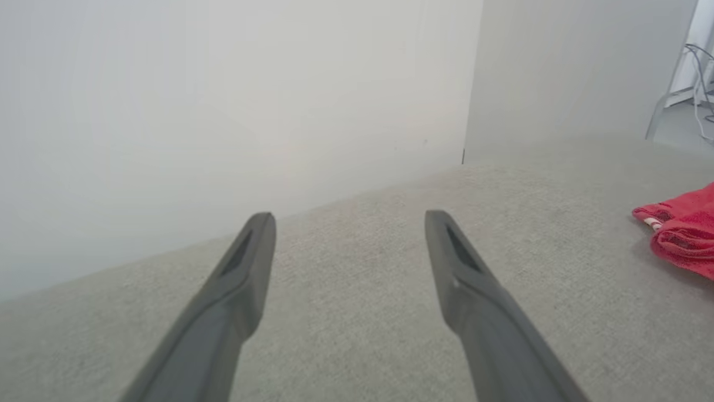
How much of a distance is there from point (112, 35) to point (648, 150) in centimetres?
62.5

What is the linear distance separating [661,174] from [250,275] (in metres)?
0.47

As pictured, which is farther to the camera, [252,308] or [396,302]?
[396,302]

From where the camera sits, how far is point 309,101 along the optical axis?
0.50 metres

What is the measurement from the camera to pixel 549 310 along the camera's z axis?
236mm

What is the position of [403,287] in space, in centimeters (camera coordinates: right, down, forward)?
(3.1, 5.6, 25.6)

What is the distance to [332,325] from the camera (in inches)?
9.13

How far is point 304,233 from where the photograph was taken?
0.32 metres

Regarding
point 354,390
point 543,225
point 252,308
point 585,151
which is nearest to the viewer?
point 252,308

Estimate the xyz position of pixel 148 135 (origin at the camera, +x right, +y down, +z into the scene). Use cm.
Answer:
(-23.7, -7.4, 41.9)

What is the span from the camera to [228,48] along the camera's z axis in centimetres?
41.8

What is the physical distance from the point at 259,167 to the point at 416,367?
0.37 meters

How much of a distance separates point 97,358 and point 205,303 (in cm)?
20.3

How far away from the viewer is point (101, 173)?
40.6 centimetres

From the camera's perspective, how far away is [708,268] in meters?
0.25

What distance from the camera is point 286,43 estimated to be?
1.469 feet

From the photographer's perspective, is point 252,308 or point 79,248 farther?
point 79,248

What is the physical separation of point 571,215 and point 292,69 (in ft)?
1.16

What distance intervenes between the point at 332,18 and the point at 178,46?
0.622ft

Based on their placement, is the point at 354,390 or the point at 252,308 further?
the point at 354,390

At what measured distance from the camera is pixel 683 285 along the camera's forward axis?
0.25 meters

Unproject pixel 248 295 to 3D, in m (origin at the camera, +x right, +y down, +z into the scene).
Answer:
(-0.022, 0.019, 0.080)

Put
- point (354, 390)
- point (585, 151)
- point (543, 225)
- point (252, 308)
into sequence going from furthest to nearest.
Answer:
point (585, 151) → point (543, 225) → point (354, 390) → point (252, 308)
